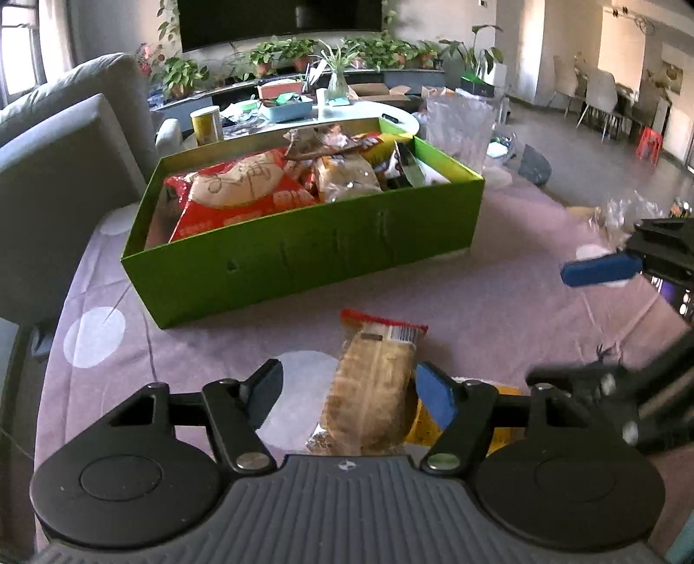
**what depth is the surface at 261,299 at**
23.4 cm

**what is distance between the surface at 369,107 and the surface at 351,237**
105.1 cm

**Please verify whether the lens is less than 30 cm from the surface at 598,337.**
yes

